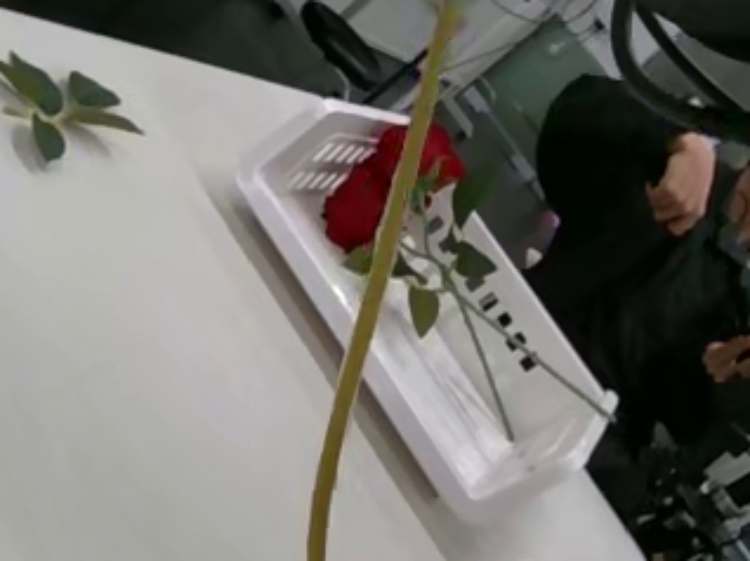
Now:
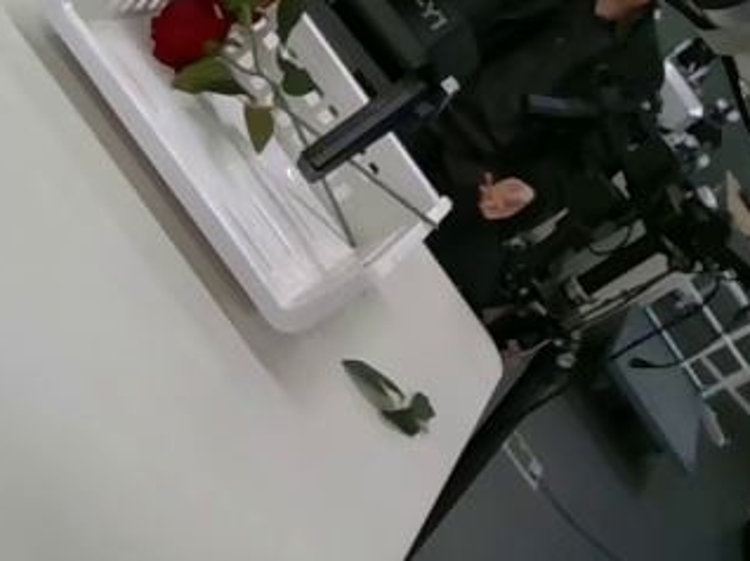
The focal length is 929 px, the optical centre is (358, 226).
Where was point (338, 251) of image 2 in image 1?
[499, 444]
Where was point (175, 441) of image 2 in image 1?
out of view
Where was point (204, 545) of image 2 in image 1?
out of view
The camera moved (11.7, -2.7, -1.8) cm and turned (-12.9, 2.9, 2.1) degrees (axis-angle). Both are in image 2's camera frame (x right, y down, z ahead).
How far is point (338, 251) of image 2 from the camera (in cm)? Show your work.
Same point in image 1: (499, 444)
Lens distortion: small
With the camera's turn undone = (499, 444) rotated by (12.9, -2.9, -2.1) degrees = (452, 226)
Disparity in x = 452 - 338 = 114 px
Pixels from centre = 452 - 358 = 94 px
Depth = (focal length * move right - pixels from centre * move ahead) / disparity = (929 * 11.7 - 94 * (-1.8)) / 114 = (10869.3 - (-169.2)) / 114 = 11038.5 / 114 = 96.8 cm
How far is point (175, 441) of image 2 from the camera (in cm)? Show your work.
Same point in image 1: out of view, so can't triangulate
Depth by eye ~ 64.7 cm
